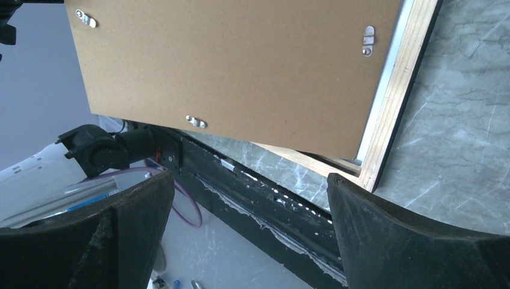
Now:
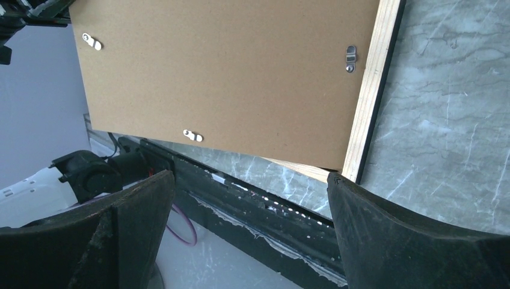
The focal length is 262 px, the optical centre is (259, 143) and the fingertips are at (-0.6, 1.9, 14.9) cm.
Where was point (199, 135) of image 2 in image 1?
[203, 121]
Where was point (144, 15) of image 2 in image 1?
out of view
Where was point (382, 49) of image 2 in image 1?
[415, 45]
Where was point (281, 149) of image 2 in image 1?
[289, 137]
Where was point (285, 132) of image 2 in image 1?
[294, 120]
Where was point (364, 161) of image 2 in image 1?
[384, 165]
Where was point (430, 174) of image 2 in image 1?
[458, 188]
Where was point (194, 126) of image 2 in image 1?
[197, 112]
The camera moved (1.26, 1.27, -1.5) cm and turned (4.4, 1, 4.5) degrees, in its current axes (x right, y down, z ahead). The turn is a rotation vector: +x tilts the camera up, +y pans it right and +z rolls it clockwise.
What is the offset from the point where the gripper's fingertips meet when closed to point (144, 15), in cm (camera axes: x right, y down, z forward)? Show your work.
Same point in image 1: out of view, so can't triangulate
Depth ≈ 25.9 cm
Right of the camera ≈ -11.5 cm
Down from the camera ≈ -12.8 cm
From the fingertips = (right, down, depth) − fingertips = (-11.5, -12.8, 25.9) − (-0.6, 1.9, 14.9) = (-10.9, -14.7, 11.0) cm
Would closing now pinch that exact spot? no
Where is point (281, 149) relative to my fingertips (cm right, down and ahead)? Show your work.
Same point in image 1: (289, 137)
Lens distortion: small
Without the rotation = (289, 137) rotated by (-4.4, -1, -4.5) degrees = (285, 155)
Disparity in y = 155 − 149 = 6 px, too small to triangulate
Depth ≈ 28.5 cm
Right of the camera = (x − centre x) × depth ÷ focal length = (281 − 259) × 28.5 ÷ 262 = 2.4 cm
Down from the camera = (y − centre y) × depth ÷ focal length = (149 − 143) × 28.5 ÷ 262 = 0.7 cm
From the fingertips = (right, down, depth) − fingertips = (2.4, 0.7, 28.5) − (-0.6, 1.9, 14.9) = (3.0, -1.2, 13.6) cm
Would closing now pinch that exact spot? no
